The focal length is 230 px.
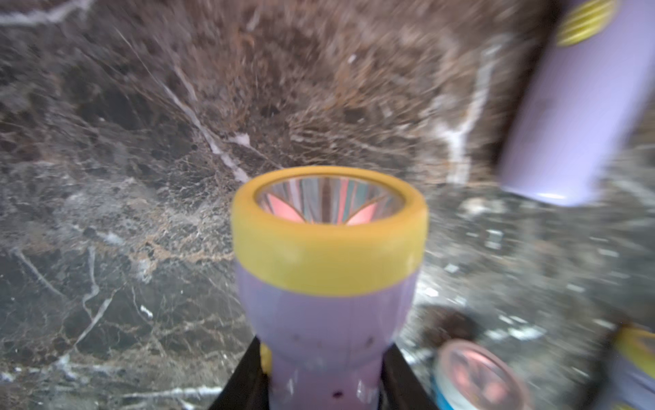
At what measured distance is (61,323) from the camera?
0.152 metres

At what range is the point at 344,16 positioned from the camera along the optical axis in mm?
117

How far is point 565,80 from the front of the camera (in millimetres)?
101

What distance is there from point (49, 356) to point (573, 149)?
0.328 metres

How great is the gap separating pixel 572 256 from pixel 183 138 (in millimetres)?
253

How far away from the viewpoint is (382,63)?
0.122 m

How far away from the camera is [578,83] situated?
3.85 inches

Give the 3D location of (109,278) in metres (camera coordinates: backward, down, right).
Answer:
(-0.146, 0.048, -0.135)

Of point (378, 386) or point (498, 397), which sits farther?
point (498, 397)

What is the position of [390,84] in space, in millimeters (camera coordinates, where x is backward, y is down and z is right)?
(-125, -58, 37)

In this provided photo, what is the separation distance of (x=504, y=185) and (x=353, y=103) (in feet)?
0.300

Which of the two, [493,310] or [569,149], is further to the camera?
[493,310]

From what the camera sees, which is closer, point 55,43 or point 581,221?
point 55,43

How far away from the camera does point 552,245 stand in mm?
149

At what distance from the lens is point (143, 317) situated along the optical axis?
6.02 inches

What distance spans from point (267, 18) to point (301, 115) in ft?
0.153

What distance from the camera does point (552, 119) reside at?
0.341ft
